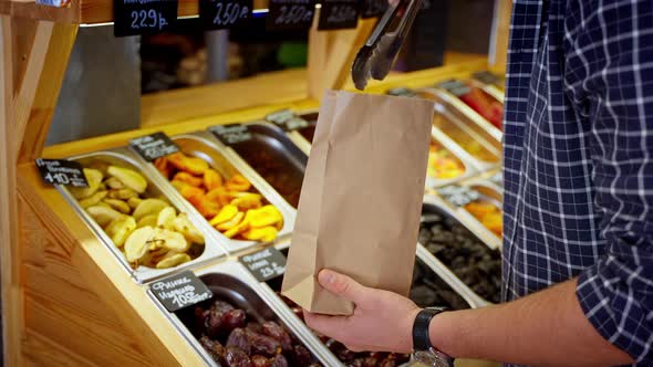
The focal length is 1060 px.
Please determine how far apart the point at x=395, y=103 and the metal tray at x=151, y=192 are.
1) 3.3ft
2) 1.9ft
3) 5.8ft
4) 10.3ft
2
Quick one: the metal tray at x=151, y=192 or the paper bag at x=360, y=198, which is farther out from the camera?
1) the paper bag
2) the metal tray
2
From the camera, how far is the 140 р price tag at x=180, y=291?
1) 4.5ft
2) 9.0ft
1
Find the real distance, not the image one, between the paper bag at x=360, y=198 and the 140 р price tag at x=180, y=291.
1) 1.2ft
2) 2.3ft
1
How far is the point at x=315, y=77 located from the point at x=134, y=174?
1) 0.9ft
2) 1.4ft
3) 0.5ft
2
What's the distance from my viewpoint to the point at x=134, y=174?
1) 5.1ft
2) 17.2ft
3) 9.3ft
1
